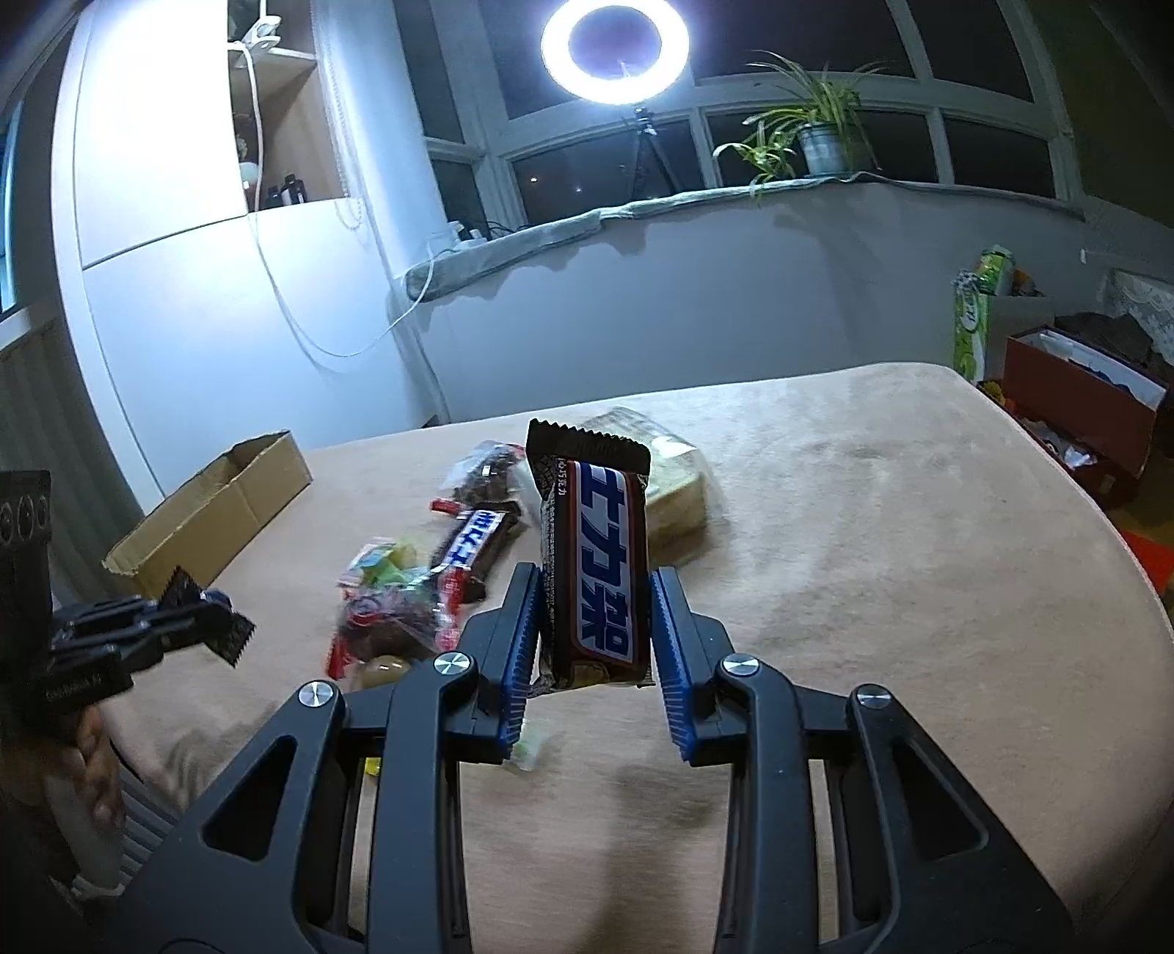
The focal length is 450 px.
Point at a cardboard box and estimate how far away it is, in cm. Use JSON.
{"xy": [221, 508], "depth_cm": 32.5}
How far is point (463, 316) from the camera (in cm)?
84.7
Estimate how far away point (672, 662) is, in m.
0.081
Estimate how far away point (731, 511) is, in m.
0.240
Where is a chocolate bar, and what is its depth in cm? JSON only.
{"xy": [593, 478], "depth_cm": 12.0}
